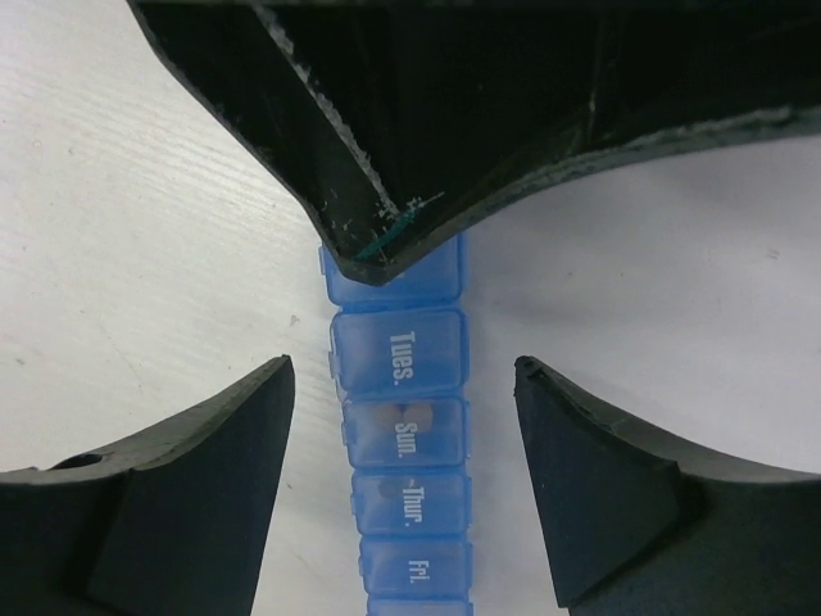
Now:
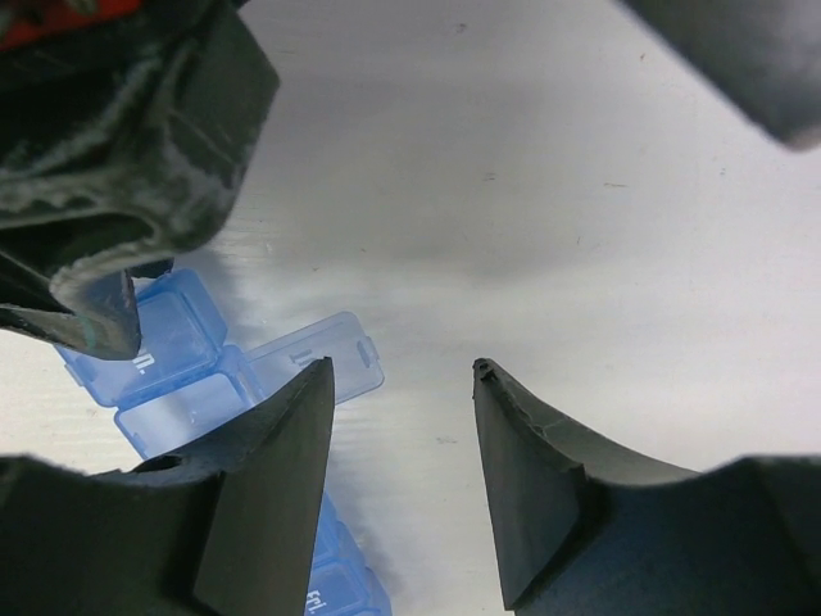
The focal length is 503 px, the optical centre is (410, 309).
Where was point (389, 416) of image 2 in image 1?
hidden
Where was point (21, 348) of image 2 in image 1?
[266, 233]
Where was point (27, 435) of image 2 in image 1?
[224, 314]
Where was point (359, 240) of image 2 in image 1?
[620, 264]
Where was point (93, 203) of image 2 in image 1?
moved
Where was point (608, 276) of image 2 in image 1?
out of view
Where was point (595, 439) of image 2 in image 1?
on the gripper
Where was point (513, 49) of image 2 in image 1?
out of view
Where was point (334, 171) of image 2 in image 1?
[634, 191]
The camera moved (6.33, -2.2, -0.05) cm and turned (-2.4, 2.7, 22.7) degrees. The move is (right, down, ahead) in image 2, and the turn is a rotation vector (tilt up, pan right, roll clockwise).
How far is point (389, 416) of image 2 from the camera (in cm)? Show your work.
Same point in image 1: hidden, so can't triangulate
Depth ≈ 18.6 cm
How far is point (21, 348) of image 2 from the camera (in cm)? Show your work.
Same point in image 1: (266, 233)
Lens distortion: small
With the camera's turn undone = (266, 233) rotated by (2.4, -2.7, -22.7) degrees = (217, 278)
Shift in x = 217 - 21 = 196 px
Pixels from centre = 217 - 410 = -193 px
Depth = (focal length * move right - pixels from centre * move ahead) / shift = (503 * 6.33 - (-193) * (-0.05)) / 196 = (3183.99 - 9.65) / 196 = 3174.34 / 196 = 16.2 cm
